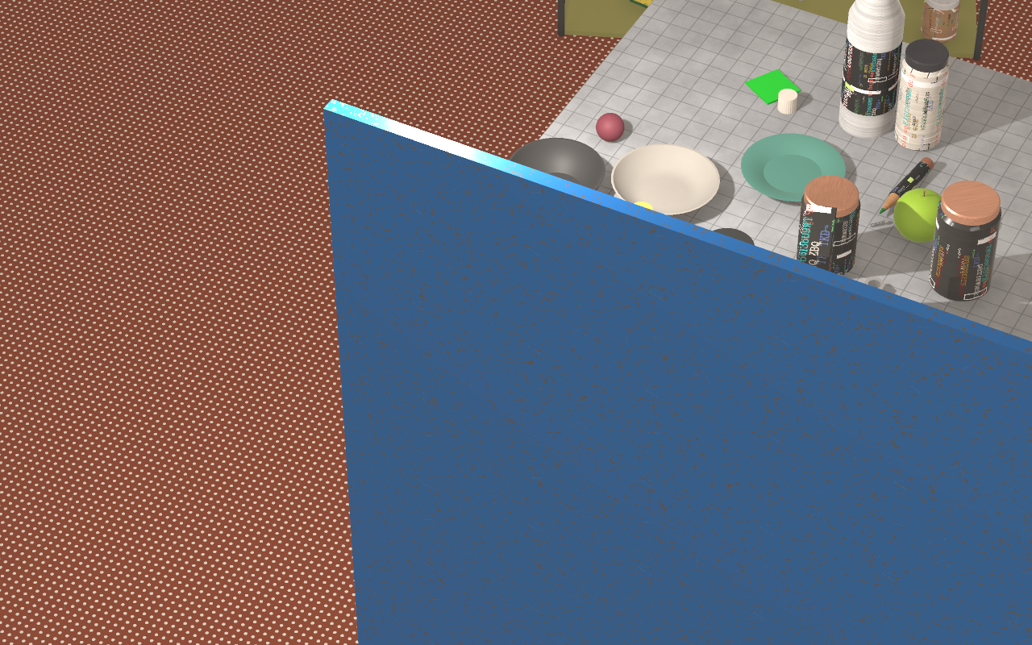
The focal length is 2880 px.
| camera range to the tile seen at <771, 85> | 4.08 m |
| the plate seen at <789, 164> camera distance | 3.95 m |
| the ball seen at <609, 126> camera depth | 3.97 m |
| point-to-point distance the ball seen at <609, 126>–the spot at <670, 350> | 0.69 m |
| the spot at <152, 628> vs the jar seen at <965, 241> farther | The spot at <152, 628> |
